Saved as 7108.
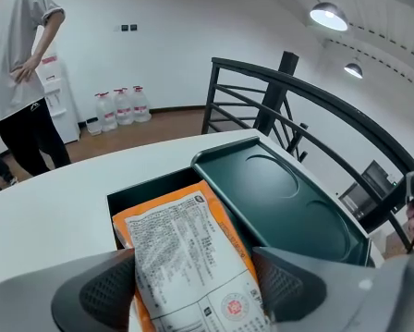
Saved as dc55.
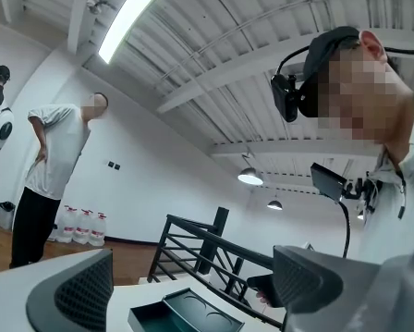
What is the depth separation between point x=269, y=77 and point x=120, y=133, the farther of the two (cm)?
50.5
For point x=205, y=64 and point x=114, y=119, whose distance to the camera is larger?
point x=114, y=119
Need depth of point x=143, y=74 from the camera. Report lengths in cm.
217.5
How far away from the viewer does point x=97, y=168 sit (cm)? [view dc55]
190.0
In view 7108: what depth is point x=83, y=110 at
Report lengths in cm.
154.0
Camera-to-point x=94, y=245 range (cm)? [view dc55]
152.6
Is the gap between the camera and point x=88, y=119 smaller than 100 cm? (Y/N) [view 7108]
N
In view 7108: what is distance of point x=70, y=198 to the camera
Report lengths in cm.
17.3
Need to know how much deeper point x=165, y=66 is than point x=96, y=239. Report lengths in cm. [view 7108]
177.0
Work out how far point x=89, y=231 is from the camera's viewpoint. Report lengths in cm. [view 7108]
14.6
